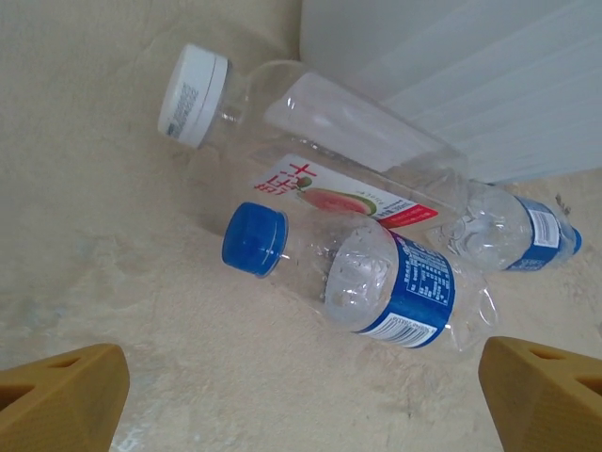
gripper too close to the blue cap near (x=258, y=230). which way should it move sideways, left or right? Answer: Right
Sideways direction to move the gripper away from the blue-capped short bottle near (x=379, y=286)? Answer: Left
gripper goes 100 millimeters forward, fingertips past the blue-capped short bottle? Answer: Yes
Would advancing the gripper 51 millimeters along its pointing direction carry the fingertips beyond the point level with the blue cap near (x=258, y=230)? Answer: No
